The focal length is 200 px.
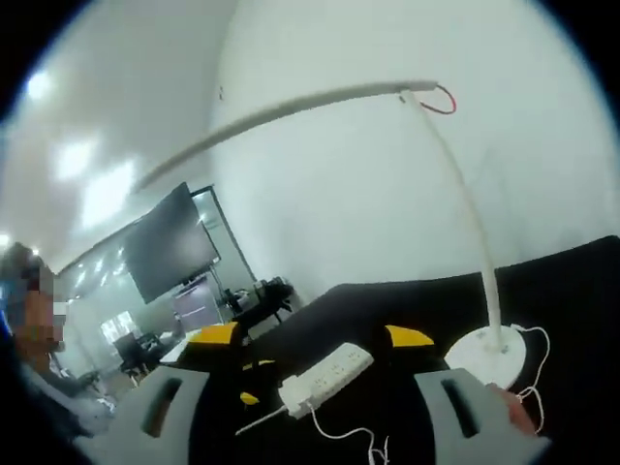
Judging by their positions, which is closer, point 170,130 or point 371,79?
point 371,79

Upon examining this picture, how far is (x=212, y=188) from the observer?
2.786 metres

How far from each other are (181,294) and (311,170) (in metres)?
0.886

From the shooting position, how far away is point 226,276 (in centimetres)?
272.8

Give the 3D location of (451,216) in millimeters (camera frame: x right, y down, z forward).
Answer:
(353, -45, 429)

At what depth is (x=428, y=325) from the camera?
36.3cm

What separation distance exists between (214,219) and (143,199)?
1151 millimetres

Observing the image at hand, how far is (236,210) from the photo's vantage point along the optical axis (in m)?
2.090

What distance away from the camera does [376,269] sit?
2.472 ft

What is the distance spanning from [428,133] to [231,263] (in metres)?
2.942

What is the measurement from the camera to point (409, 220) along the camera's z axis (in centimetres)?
54.6

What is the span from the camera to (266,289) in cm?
159.4

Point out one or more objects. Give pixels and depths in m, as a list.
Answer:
- power strip (327, 378): 0.329 m
- dark screen (170, 257): 0.762 m

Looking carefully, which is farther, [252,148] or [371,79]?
[252,148]

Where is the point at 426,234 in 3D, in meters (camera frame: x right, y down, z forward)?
(0.324, 0.001, 0.516)

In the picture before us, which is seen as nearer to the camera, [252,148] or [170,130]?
[252,148]

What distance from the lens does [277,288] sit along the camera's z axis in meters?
1.613

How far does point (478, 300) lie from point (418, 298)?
18.6 centimetres
